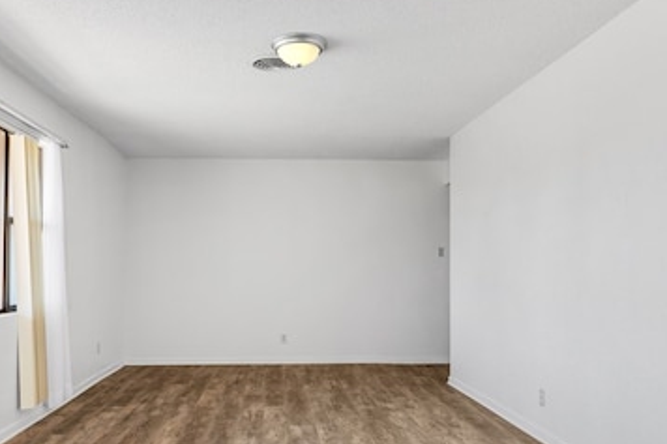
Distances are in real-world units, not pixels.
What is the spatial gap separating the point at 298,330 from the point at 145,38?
4.59 meters

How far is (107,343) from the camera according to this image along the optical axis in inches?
241

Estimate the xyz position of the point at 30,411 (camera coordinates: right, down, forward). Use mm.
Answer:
(-2356, 1471, 4032)

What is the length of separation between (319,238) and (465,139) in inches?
93.9

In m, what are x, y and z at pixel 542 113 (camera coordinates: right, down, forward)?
(1.46, -0.76, 4.16)

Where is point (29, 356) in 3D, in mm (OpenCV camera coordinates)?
(-2271, 1004, 3882)

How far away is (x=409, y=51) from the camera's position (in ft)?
12.1

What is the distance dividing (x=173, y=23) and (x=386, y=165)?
459 centimetres

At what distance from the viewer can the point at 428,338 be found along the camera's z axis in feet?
23.9

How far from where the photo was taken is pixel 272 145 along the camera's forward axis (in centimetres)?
645

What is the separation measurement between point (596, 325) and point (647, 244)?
0.63 meters

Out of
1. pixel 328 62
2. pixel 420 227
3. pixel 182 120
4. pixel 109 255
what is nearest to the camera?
pixel 328 62

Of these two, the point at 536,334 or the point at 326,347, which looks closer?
the point at 536,334

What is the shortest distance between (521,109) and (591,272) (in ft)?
5.11

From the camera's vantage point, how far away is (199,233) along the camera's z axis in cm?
707

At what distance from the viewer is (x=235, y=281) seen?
7075mm

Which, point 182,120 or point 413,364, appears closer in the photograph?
point 182,120

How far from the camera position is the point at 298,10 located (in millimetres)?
3053

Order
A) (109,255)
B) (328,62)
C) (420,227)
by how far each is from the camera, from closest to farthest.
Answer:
(328,62), (109,255), (420,227)

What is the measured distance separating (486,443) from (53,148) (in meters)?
4.05

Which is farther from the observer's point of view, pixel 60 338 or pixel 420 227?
pixel 420 227

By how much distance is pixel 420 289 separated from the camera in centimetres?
733

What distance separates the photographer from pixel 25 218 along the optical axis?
13.0 ft
